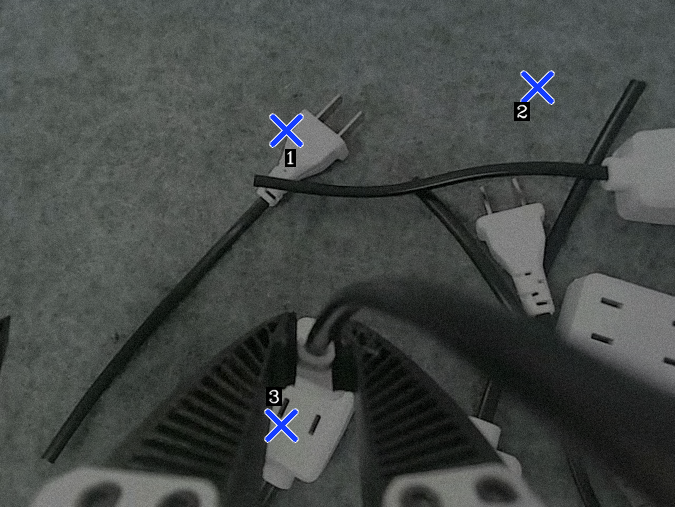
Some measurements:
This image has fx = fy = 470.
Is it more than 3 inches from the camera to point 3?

yes

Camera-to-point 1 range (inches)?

Roughly 8.1 inches.

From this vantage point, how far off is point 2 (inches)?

7.8 inches from the camera.

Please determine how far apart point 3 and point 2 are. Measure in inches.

Just about 6.5 inches.

